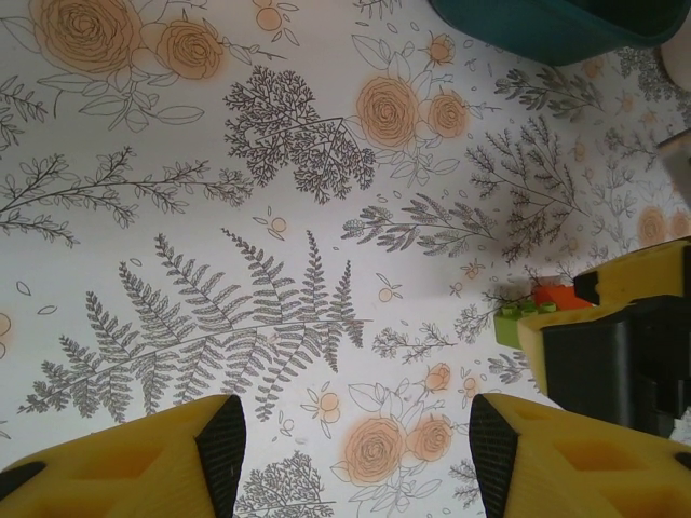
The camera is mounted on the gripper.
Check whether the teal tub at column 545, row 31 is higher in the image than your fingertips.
yes
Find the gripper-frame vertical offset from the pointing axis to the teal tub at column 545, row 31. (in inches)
up: 3.3 in
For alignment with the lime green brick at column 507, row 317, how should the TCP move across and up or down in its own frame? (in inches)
right: 3.9 in, then down: 3.1 in
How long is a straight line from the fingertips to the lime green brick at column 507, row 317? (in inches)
approximately 7.8 in
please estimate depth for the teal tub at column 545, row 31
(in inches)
approximately 8.9 in
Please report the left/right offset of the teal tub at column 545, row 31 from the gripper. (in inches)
right: 4.1 in
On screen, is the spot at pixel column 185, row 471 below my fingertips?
yes
